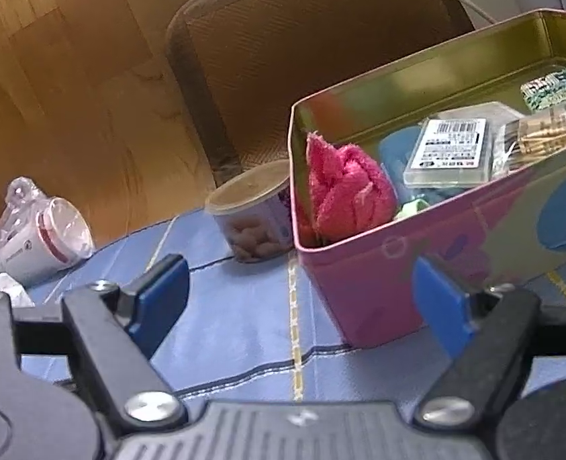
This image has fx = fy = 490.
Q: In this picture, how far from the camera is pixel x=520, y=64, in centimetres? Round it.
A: Somewhere near 48 centimetres.
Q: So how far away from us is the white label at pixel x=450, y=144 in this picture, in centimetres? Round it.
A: Somewhere near 33 centimetres.
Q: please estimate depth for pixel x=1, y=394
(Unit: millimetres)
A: It's roughly 59 millimetres from the lens.
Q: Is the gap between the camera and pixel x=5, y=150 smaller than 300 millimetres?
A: No
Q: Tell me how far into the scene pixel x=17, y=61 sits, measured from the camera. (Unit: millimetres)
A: Around 588 millimetres.
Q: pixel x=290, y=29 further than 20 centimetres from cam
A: Yes
